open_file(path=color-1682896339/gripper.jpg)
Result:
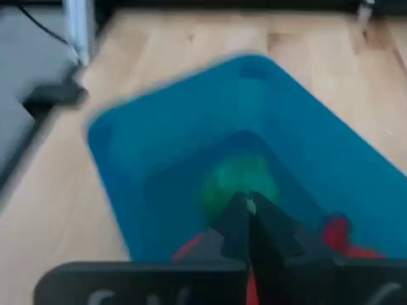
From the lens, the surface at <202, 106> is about 20.6 cm away.
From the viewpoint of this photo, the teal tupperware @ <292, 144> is 19.3 cm away.
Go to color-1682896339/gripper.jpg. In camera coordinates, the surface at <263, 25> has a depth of 33.2 cm.
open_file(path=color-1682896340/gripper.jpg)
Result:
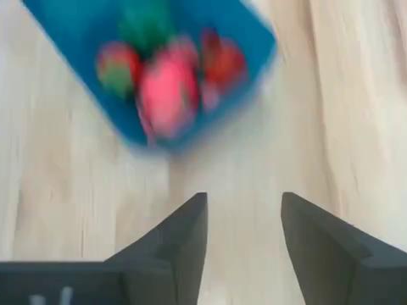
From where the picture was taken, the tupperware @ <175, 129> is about 20.4 cm away.
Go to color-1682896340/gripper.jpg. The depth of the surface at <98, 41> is 27.8 cm.
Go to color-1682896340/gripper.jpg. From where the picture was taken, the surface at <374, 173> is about 22.0 cm away.
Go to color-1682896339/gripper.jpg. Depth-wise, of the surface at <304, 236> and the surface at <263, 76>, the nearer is the surface at <304, 236>.
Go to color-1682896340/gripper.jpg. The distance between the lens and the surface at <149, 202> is 24.2 cm.
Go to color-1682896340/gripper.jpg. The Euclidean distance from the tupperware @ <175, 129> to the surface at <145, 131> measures 2.6 cm.
